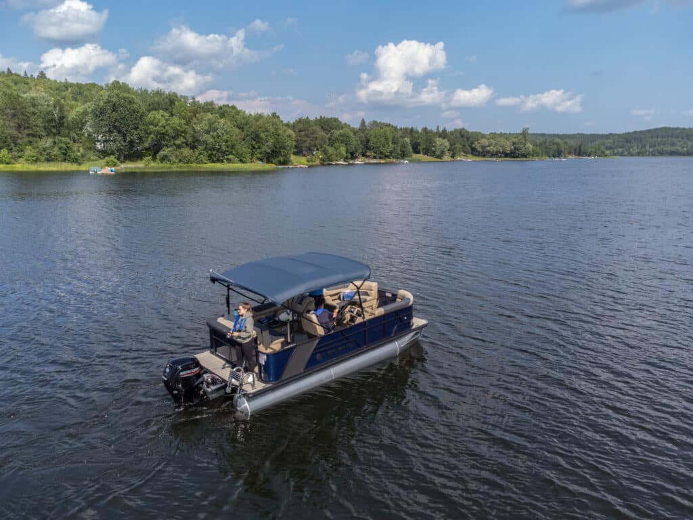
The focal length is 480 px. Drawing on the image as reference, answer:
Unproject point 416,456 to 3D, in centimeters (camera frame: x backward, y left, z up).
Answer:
(-1308, -193, -541)

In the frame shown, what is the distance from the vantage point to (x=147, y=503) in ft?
36.7

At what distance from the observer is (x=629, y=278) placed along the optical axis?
92.8 feet

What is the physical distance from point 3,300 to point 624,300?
31995 millimetres

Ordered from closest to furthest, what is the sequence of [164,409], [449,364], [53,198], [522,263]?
1. [164,409]
2. [449,364]
3. [522,263]
4. [53,198]

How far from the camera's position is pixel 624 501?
11.5 metres

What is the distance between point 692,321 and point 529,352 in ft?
29.6

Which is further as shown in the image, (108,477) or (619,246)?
(619,246)

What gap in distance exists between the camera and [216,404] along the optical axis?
15.3 meters

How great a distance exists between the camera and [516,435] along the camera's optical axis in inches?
550

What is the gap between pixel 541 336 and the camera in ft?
67.5

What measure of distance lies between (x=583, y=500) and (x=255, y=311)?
38.6ft

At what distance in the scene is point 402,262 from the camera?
107ft

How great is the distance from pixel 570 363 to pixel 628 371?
6.33 feet

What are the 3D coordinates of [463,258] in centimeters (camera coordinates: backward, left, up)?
(-3350, -827, 12)

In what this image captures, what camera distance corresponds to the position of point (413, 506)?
11336 millimetres

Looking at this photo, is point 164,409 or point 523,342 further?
point 523,342

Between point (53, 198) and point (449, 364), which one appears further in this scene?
point (53, 198)

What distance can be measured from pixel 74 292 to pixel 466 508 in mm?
23323

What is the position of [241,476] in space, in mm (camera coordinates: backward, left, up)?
(-12242, 2709, -5566)

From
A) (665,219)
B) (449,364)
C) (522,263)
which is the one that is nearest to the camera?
(449,364)

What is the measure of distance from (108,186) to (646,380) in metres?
80.8

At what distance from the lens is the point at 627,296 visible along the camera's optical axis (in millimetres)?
25297
